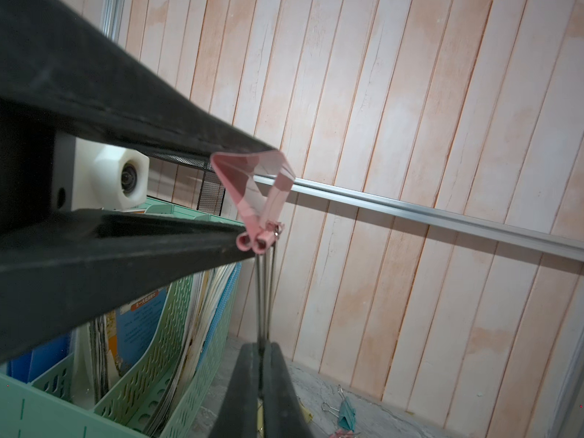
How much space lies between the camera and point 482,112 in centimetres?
52.8

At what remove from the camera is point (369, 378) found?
0.57 meters

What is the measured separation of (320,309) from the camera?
0.60 metres

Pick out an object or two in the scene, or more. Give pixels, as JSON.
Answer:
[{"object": "pink binder clip", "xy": [253, 181]}]

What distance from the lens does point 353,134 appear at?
58.4 centimetres

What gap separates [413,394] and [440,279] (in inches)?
9.12

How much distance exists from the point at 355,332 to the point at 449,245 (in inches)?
10.27

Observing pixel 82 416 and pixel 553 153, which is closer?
pixel 82 416

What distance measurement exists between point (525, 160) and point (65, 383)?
812 millimetres

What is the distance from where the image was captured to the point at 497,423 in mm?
522

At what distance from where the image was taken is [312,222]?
0.60 metres

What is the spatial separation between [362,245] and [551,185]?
0.33 m

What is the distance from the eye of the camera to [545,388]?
508 millimetres

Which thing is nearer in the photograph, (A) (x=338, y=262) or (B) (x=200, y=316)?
(B) (x=200, y=316)

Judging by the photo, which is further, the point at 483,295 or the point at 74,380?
the point at 483,295

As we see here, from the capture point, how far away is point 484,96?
0.53 metres

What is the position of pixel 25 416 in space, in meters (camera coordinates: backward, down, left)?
(-0.256, 0.220, 0.317)

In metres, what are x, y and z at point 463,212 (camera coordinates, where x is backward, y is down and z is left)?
(-0.537, -0.013, -0.336)
